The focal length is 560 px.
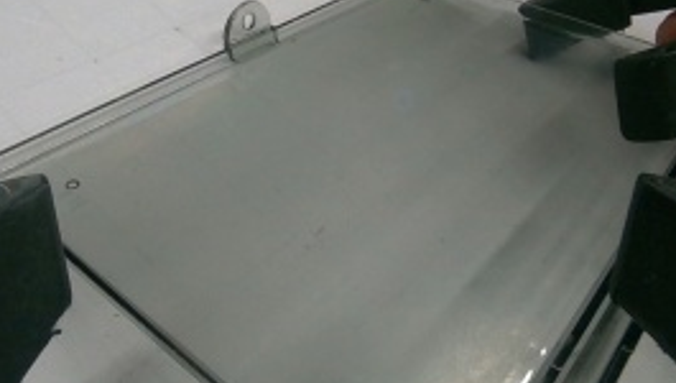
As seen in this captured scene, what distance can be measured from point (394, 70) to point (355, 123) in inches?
1.36

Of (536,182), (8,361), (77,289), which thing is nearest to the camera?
(8,361)

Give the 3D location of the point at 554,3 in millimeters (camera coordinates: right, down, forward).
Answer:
(82, -71, 220)

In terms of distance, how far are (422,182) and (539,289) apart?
0.046 meters

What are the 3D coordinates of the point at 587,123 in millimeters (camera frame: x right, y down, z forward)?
(94, -25, 216)

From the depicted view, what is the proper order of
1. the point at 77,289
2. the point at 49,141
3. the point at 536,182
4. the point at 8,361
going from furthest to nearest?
1. the point at 536,182
2. the point at 49,141
3. the point at 77,289
4. the point at 8,361

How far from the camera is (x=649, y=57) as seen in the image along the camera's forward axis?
142 millimetres

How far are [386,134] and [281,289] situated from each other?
69 mm

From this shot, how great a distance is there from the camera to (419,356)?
13.4 centimetres

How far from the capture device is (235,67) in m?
0.177

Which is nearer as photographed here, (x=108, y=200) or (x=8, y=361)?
(x=8, y=361)

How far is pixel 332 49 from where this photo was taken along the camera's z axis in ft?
0.649

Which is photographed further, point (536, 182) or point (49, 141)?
point (536, 182)

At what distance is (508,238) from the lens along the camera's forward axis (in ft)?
0.550

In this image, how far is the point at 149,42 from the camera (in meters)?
0.171

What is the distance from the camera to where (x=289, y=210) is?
0.492 feet

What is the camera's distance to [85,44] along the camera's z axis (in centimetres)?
16.2

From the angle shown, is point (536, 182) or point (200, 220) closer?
point (200, 220)

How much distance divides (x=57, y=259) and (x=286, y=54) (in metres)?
0.127

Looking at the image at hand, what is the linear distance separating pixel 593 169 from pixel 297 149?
108 millimetres

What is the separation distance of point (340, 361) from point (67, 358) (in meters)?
0.059

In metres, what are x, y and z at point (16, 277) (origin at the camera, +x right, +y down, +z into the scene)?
(-0.041, 0.011, 0.068)

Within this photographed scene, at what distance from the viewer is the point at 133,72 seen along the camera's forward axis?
162 millimetres
